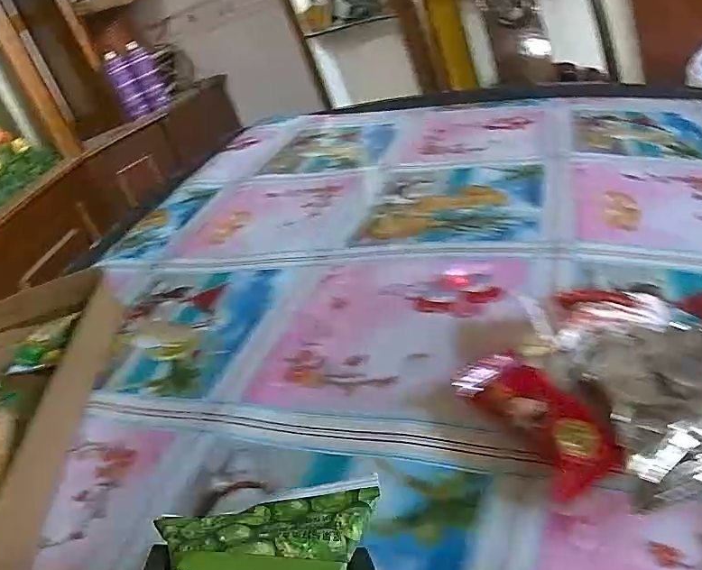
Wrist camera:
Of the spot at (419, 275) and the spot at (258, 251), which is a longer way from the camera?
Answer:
the spot at (258, 251)
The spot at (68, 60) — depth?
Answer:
56.2 in
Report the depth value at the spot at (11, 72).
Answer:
46.5 in
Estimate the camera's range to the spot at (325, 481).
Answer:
8.2 in
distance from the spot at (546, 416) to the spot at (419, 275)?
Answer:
5.6 in
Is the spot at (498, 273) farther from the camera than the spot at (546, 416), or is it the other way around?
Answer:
the spot at (498, 273)
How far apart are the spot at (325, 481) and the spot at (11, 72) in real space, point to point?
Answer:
57.0 in
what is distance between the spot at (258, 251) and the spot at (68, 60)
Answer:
56.6 in
